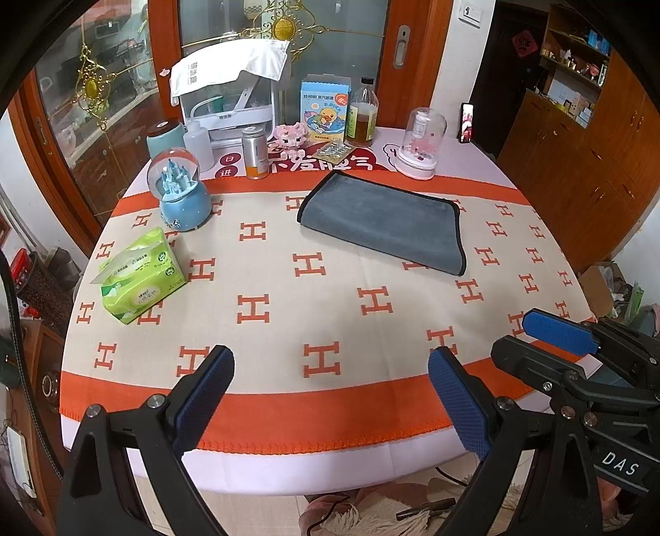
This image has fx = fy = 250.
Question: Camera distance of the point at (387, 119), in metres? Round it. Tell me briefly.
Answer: Relative to the camera, the point at (387, 119) sits at a depth of 0.74 m.

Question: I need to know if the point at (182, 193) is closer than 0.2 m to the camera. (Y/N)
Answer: N.

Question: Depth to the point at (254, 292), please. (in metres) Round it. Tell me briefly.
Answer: The point at (254, 292) sits 0.36 m from the camera.

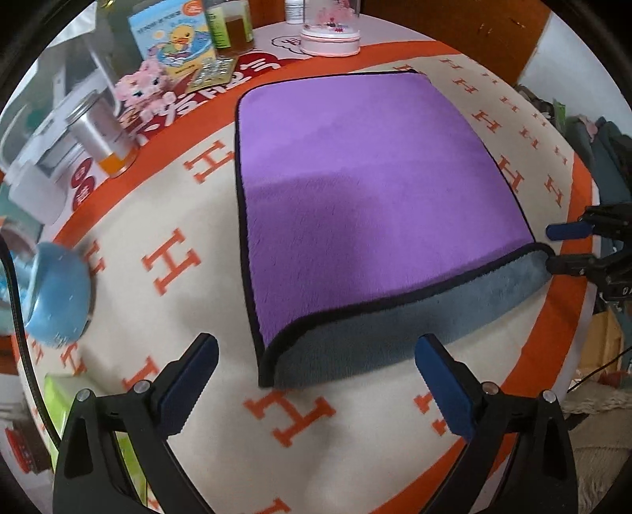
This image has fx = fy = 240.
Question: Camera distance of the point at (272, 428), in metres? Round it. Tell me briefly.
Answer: Relative to the camera, the point at (272, 428) sits at a depth of 0.14 m.

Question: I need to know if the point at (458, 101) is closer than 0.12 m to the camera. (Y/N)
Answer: N.

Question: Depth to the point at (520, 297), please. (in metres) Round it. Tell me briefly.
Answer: The point at (520, 297) sits 0.15 m from the camera.

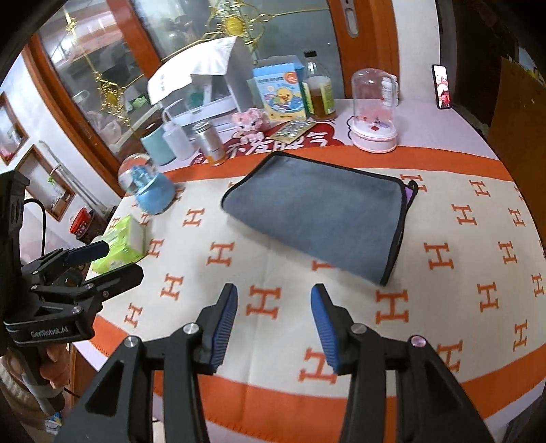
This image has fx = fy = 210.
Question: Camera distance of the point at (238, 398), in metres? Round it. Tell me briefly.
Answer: Relative to the camera, the point at (238, 398) sits at a depth of 0.21 m.

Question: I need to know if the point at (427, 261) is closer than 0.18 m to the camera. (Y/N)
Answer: N.

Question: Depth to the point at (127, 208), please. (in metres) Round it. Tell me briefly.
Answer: The point at (127, 208) sits 0.53 m from the camera.

